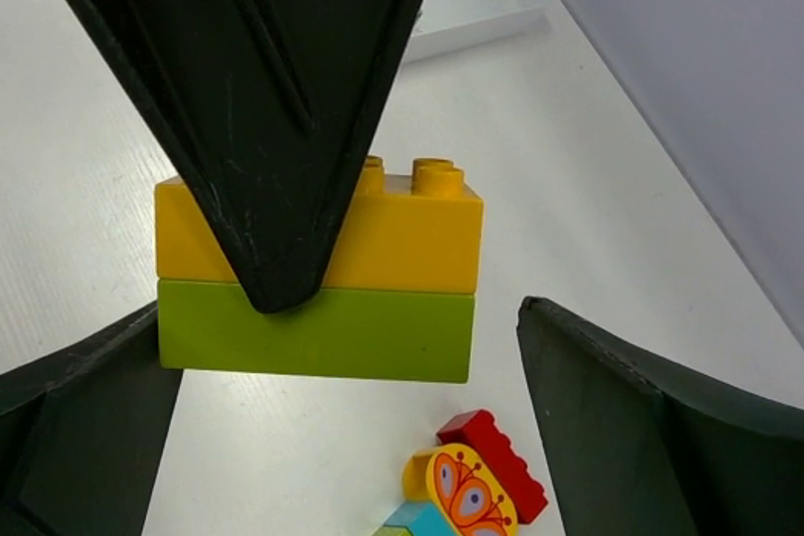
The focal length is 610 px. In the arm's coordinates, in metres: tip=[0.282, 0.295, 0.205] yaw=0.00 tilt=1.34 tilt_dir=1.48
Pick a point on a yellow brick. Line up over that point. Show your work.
Yellow brick: at (411, 231)
Spot straight below the gripper: (350, 309)
Offset right in the picture ~ -0.003 m
Offset up in the picture ~ 0.003 m
Picture right, in the arm's axes = (cos(yaw), sin(yaw)) = (cos(0.00), sin(0.00)) = (1.000, 0.000)
Picture up, in the arm's axes = (-sin(yaw), cos(yaw)) = (0.000, 1.000)
Move = offset right * picture right + offset up * picture up = -0.003 * (1.000, 0.000) + 0.003 * (0.000, 1.000) = (-0.003, 0.003) m
Target = tip + move = (0.282, 0.295) + (-0.003, 0.003) = (0.279, 0.298) m
Length of the move = sqrt((-0.003)**2 + 0.003**2) = 0.004 m
Lined up to begin with (within 0.02 m)? 0.004 < 0.02, so yes
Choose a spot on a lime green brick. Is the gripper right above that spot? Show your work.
Lime green brick: at (349, 334)
Spot straight below the gripper: (350, 309)
Offset right in the picture ~ -0.009 m
Offset up in the picture ~ -0.014 m
Picture right, in the arm's axes = (cos(yaw), sin(yaw)) = (cos(0.00), sin(0.00)) = (1.000, 0.000)
Picture up, in the arm's axes = (-sin(yaw), cos(yaw)) = (0.000, 1.000)
Move = offset right * picture right + offset up * picture up = -0.009 * (1.000, 0.000) + (-0.014) * (0.000, 1.000) = (-0.009, -0.014) m
Target = tip + move = (0.282, 0.295) + (-0.009, -0.014) = (0.273, 0.281) m
Length of the move = sqrt((-0.009)**2 + (-0.014)**2) = 0.017 m
Lined up (within 0.02 m)? 0.017 < 0.02, so yes
